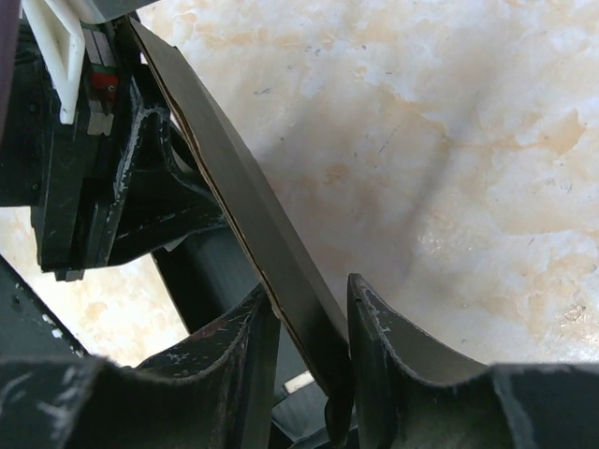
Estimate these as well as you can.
Guess how far point column 249, row 340 is from the lens. (Unit: millimetres) Roughly is fine. Digits only.
89
how far away is point column 14, row 195 from the camera in this shot
(Unit: millimetres) Roughly is fine. Digits only.
150
Now find how far point column 414, row 307 is from point column 281, row 199. (Unit: millimetres) Roughly is fine. Digits only.
98
How far back from the lens is point column 191, row 326? (Unit: millimetres) Roughly is fine. Digits only.
258
